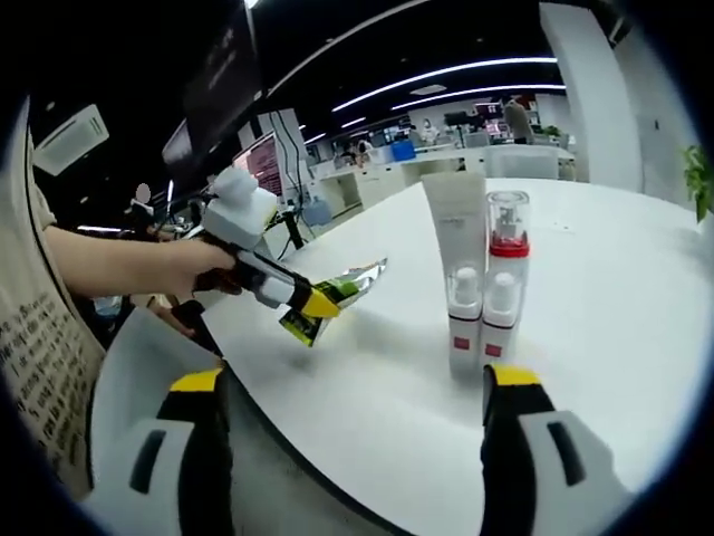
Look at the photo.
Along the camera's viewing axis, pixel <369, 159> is 3.083 m out.
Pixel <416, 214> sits 0.694 m from the camera.
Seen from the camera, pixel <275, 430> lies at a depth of 0.211 m.
